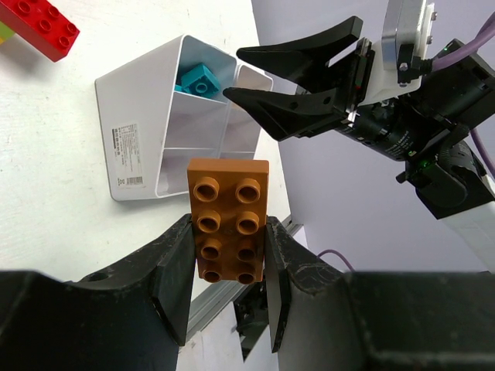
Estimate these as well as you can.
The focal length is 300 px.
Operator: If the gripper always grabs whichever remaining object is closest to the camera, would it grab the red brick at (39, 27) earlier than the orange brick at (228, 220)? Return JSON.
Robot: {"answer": "no"}
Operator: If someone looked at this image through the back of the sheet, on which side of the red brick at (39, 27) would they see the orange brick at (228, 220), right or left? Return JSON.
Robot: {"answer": "left"}
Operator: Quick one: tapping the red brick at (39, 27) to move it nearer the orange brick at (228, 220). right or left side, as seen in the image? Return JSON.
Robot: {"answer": "left"}
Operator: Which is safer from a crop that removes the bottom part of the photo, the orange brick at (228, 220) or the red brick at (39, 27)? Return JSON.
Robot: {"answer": "the red brick"}
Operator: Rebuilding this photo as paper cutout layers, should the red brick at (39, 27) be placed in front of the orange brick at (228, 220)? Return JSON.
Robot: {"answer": "no"}
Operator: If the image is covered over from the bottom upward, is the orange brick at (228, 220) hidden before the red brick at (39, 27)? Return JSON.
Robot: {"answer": "yes"}
